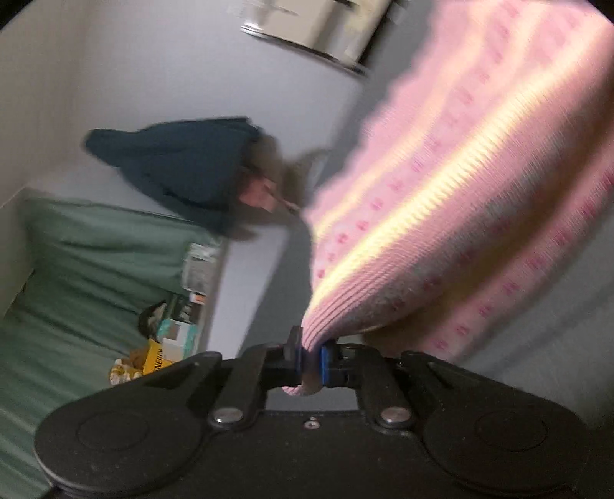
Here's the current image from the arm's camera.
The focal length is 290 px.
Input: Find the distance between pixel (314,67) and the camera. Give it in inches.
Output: Approx. 50.8 inches
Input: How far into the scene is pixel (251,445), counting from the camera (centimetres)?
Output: Approx. 5.0 centimetres
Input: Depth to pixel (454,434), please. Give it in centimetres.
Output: Approx. 4.9 centimetres
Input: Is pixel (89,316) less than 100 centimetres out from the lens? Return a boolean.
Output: False
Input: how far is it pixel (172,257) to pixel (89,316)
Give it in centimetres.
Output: Approx. 71.8 centimetres
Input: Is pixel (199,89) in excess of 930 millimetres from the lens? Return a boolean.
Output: True
